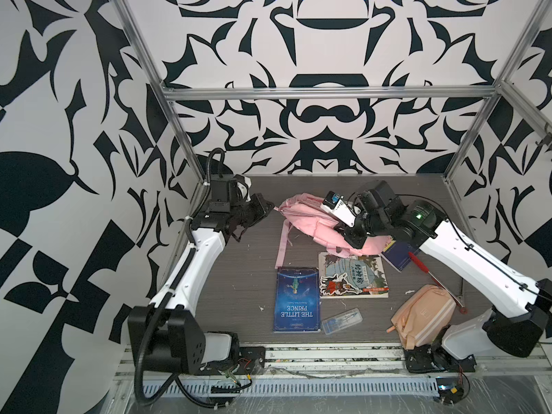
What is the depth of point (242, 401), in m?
0.694
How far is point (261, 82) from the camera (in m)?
0.948
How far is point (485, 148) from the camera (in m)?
1.039
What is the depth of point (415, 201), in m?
0.510
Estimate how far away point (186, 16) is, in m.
0.777
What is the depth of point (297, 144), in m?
1.161
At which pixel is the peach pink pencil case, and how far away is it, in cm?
(419, 313), 82.9 cm
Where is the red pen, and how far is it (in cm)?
(463, 309), 84.0 cm
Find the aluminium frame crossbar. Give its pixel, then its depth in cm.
(167, 93), 94.7 cm
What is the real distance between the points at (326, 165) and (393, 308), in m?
0.688
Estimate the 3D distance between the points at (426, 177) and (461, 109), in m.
0.334
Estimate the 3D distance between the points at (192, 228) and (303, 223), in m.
0.287
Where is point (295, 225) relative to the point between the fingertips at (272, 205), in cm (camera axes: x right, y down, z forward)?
7.9, 5.3, -8.6
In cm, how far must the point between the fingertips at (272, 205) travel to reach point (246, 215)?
13.9
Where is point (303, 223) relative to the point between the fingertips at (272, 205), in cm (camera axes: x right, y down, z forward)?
10.4, 4.7, -9.8
